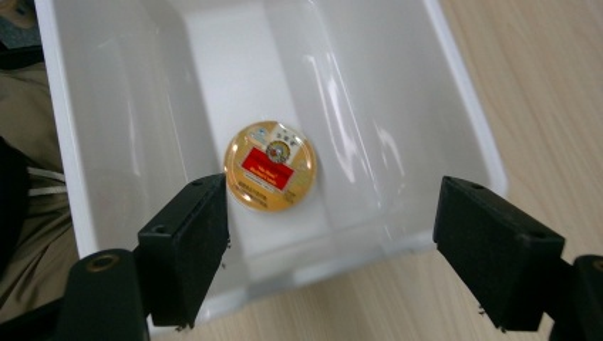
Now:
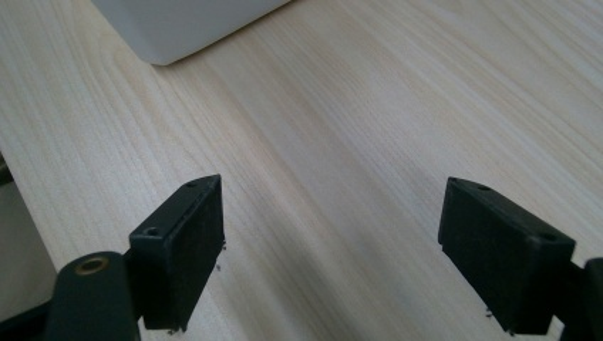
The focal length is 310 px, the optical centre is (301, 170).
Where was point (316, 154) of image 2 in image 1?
out of view
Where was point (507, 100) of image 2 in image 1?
out of view
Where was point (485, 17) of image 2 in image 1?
[426, 283]
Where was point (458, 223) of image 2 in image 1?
on the gripper
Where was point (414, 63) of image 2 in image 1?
[366, 303]
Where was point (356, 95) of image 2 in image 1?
[321, 316]
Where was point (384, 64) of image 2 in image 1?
[347, 298]
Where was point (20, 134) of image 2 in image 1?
hidden
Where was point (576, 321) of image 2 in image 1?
on the gripper
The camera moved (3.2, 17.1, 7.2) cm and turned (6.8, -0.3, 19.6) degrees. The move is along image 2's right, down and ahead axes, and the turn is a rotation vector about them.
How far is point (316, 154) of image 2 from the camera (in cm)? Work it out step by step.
Same point in image 1: out of view, so can't triangulate
Estimated depth ≈ 14.9 cm
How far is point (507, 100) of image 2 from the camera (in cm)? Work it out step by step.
Same point in image 1: out of view, so can't triangulate
Estimated depth ≈ 15.8 cm
